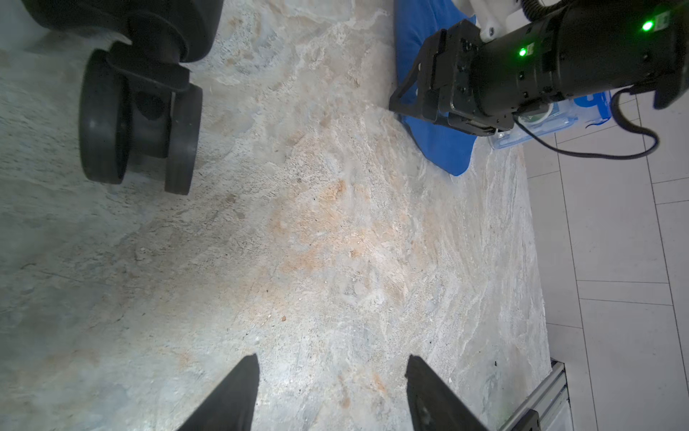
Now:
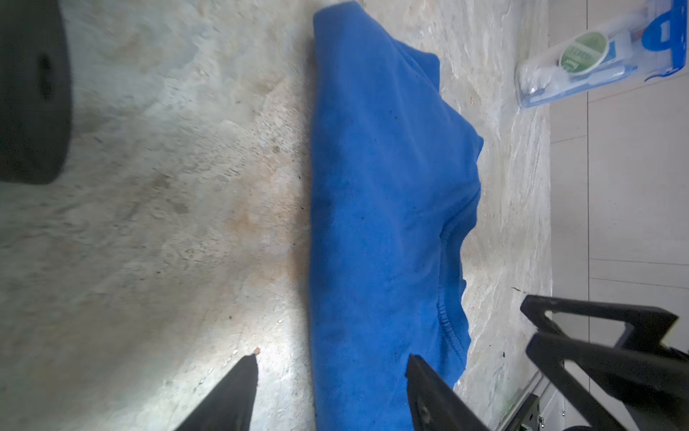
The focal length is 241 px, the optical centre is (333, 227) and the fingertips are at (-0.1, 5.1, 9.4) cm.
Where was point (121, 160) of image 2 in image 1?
[210, 185]
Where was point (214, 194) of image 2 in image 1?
[260, 207]
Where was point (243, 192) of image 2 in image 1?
[278, 207]
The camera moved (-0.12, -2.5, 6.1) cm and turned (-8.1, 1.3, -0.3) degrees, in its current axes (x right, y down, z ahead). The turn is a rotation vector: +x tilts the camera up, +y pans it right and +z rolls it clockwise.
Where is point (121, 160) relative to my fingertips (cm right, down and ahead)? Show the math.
In image 1: (210, 185)
Lens distortion: small
Without the rotation = (210, 185) rotated by (8.1, -1.3, 0.3) degrees = (199, 147)
Shift in x = 199 - 121 = 78 px
Pixels from centre = 199 - 333 = -134 px
Depth = (focal length * move right - pixels from centre * move ahead) / shift = (241 * (-0.12) - (-134) * 6.1) / 78 = (-28.92 - (-817.4)) / 78 = 788.48 / 78 = 10.1 cm
Right of the camera = (x - centre x) * depth / focal length = (121 - 333) * 10.1 / 241 = -8.9 cm
Down from the camera = (y - centre y) * depth / focal length = (160 - 227) * 10.1 / 241 = -2.8 cm
Offset = (right, down, depth) - fingertips = (-8.9, -2.8, 10.1) - (-0.1, 5.1, 9.4) = (-8.8, -7.9, 0.7) cm
Is that point where the fingertips would close? no
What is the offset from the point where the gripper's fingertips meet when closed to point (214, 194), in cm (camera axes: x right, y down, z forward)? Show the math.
In image 1: (260, 207)
Lens distortion: small
Without the rotation = (260, 207) rotated by (8.1, -1.3, 0.3) degrees = (252, 171)
Shift in x = 252 - 214 = 38 px
Pixels from centre = 252 - 333 = -81 px
Depth = (focal length * move right - pixels from centre * move ahead) / shift = (241 * (-0.12) - (-81) * 6.1) / 38 = (-28.92 - (-494.1)) / 38 = 465.18 / 38 = 12.2 cm
Right of the camera = (x - centre x) * depth / focal length = (214 - 333) * 12.2 / 241 = -6.0 cm
Down from the camera = (y - centre y) * depth / focal length = (194 - 227) * 12.2 / 241 = -1.7 cm
Offset = (right, down, depth) - fingertips = (-6.0, -1.7, 12.2) - (-0.1, 5.1, 9.4) = (-5.9, -6.8, 2.8) cm
Is that point where the fingertips would close? no
